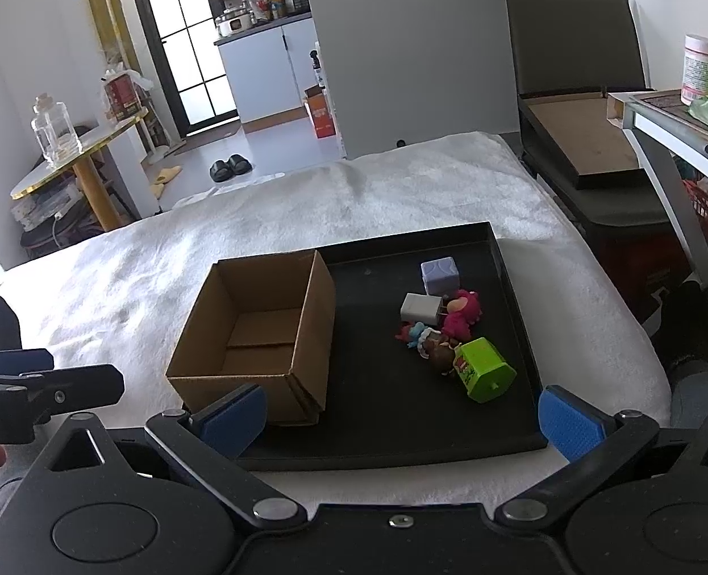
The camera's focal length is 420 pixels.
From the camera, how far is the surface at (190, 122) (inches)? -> 122.2 in
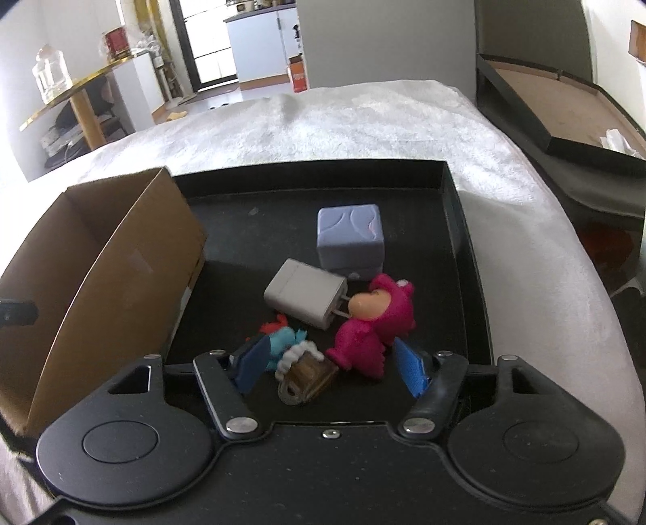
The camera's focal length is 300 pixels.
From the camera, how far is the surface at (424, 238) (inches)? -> 8.9 in
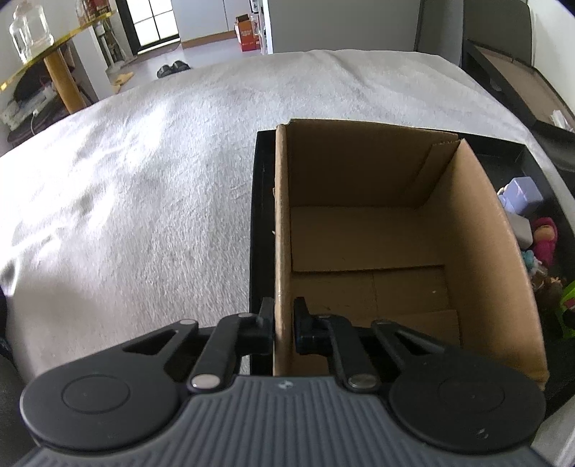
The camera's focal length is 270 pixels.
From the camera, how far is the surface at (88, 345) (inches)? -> 7.3 in
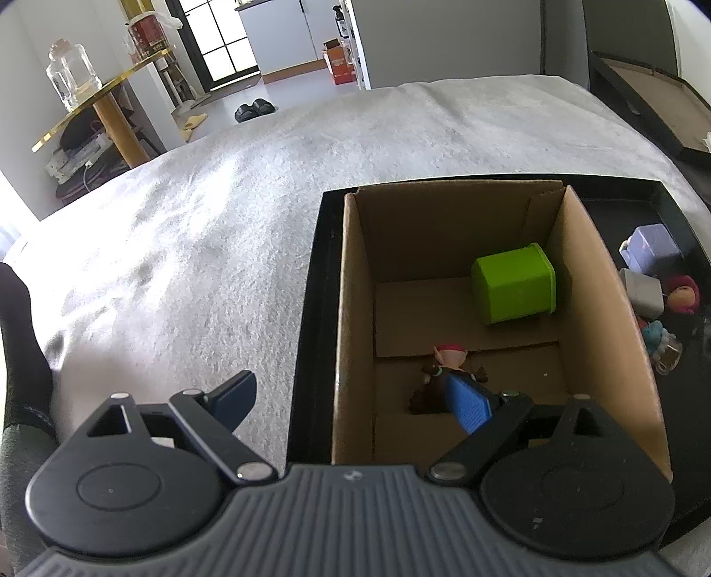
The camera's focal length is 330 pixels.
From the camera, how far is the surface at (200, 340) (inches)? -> 10.6 in
